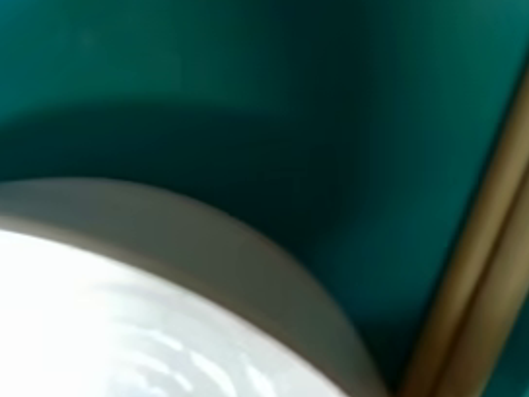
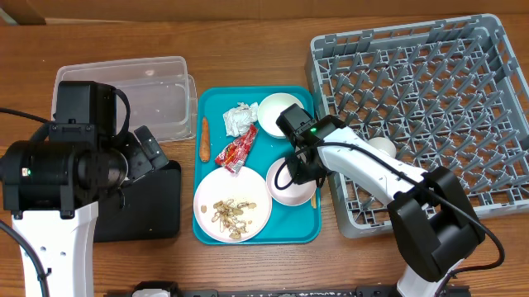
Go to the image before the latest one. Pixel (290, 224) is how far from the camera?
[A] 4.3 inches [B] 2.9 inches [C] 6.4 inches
[A] 4.3 inches
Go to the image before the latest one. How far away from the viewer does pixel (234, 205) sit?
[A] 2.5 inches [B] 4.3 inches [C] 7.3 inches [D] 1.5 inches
[B] 4.3 inches
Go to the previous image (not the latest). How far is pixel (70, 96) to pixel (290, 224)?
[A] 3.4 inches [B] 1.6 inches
[B] 1.6 inches
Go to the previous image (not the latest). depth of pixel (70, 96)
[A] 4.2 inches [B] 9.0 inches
[A] 4.2 inches
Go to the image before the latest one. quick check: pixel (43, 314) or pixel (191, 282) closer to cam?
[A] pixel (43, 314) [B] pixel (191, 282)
[B] pixel (191, 282)
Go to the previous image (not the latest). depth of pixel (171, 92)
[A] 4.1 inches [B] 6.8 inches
[A] 4.1 inches
